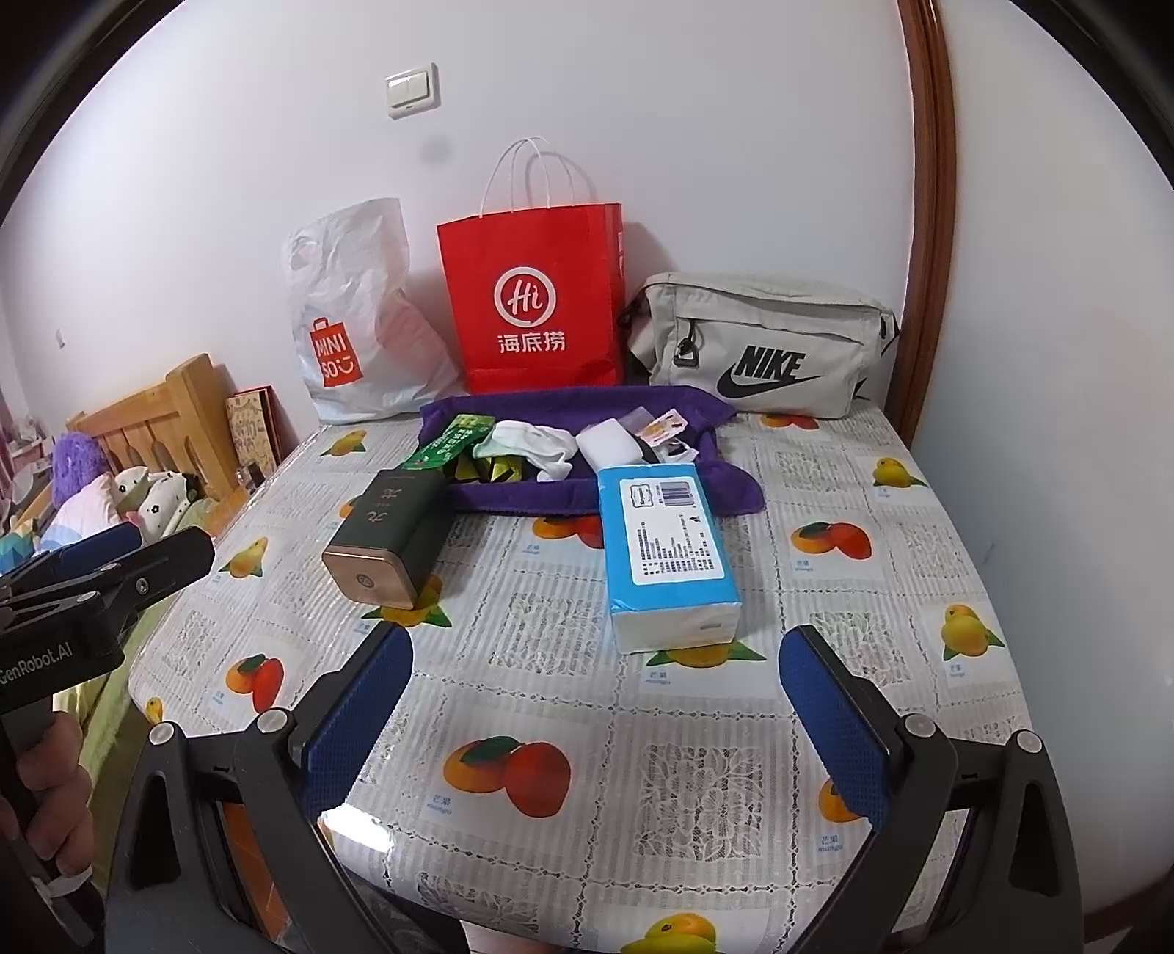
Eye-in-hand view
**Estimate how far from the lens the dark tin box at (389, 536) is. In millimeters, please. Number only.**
342

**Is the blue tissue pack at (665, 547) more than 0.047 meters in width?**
yes

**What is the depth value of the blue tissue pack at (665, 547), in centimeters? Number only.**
32.4

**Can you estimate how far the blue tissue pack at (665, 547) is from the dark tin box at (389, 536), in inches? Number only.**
8.6

